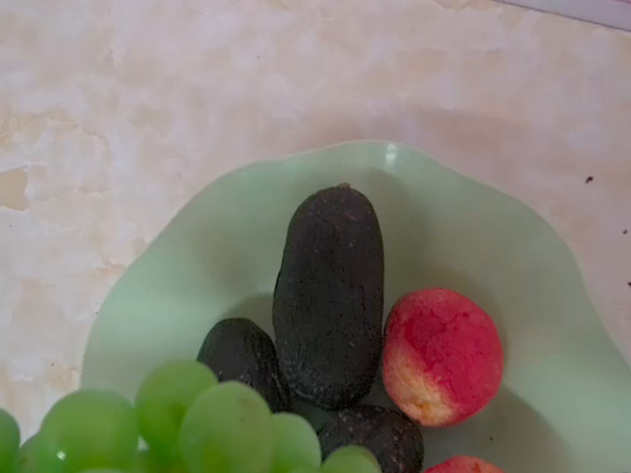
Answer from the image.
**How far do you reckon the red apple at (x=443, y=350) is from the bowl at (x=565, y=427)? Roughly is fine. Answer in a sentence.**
The distance of the red apple at (x=443, y=350) from the bowl at (x=565, y=427) is about 2 inches.

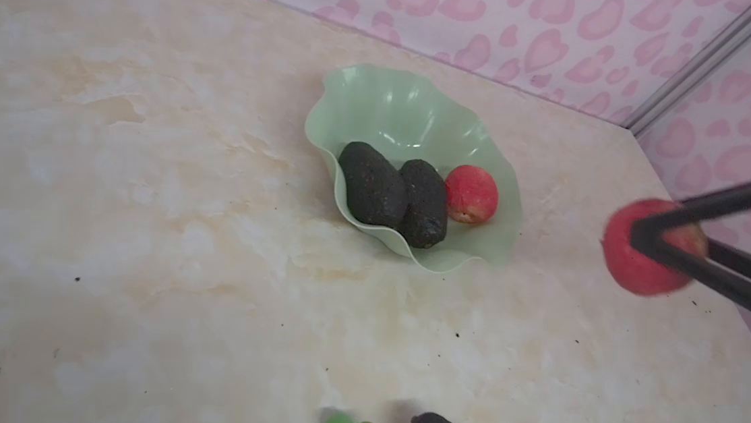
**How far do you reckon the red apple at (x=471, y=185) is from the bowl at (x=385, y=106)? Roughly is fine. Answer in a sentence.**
The distance of the red apple at (x=471, y=185) from the bowl at (x=385, y=106) is about 5 inches.

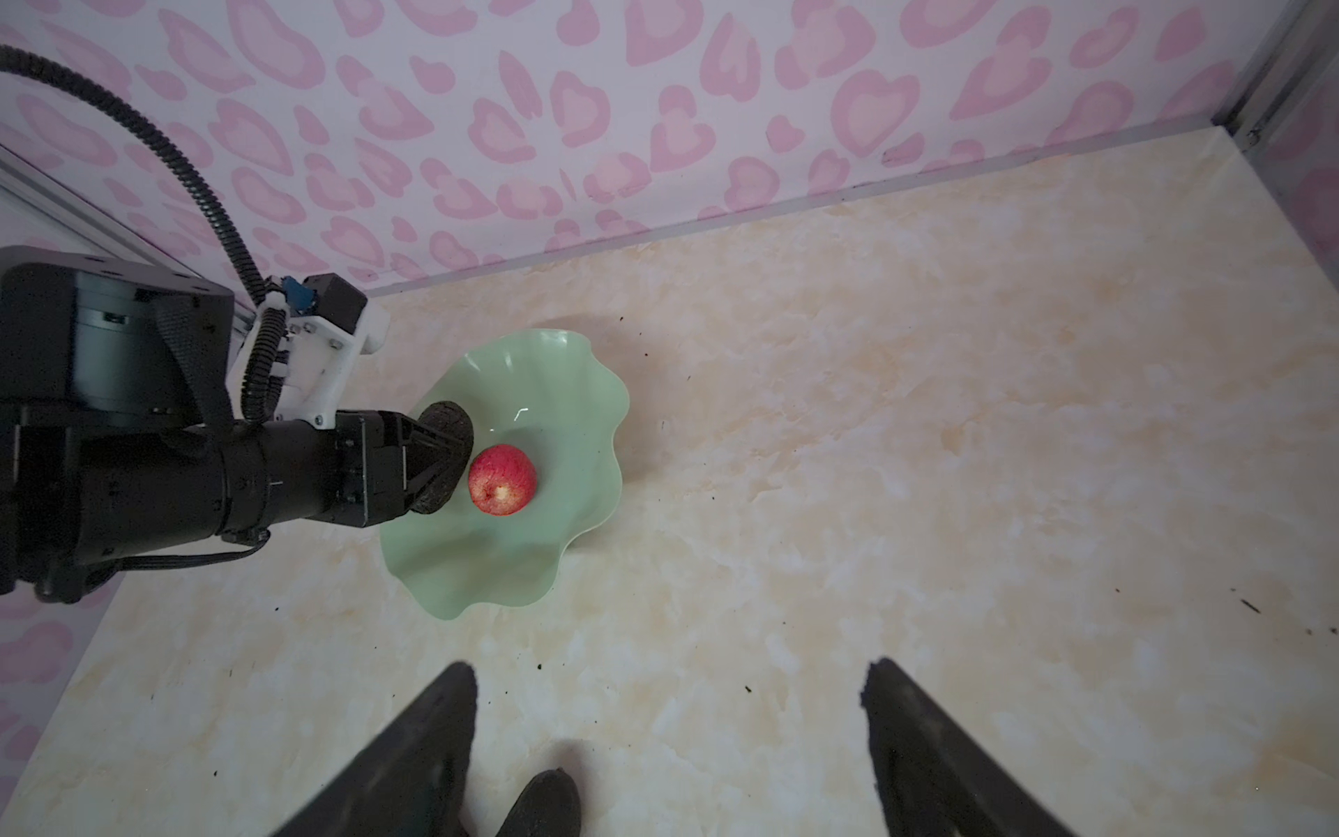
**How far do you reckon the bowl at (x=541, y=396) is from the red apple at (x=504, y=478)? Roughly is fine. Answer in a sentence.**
The distance of the bowl at (x=541, y=396) from the red apple at (x=504, y=478) is about 4 inches.

